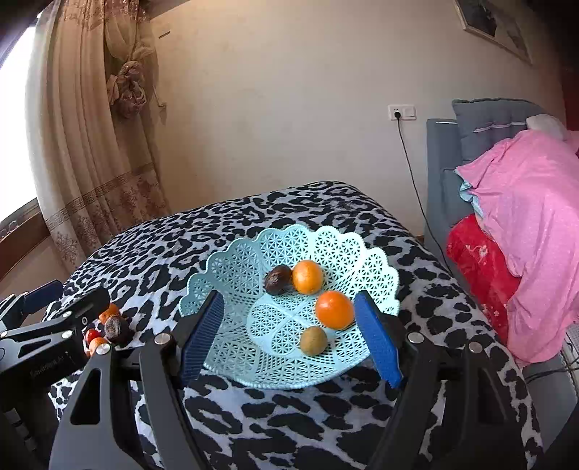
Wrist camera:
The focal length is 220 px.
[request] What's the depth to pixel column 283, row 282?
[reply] roughly 9.9 inches
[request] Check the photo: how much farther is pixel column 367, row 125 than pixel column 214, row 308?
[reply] roughly 38.4 inches
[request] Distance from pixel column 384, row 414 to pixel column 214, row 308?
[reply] roughly 6.2 inches
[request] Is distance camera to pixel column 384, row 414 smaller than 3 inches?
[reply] no
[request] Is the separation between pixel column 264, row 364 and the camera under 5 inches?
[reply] no
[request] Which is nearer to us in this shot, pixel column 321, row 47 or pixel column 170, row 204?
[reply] pixel column 321, row 47
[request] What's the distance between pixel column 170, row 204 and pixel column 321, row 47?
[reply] roughly 53.3 inches
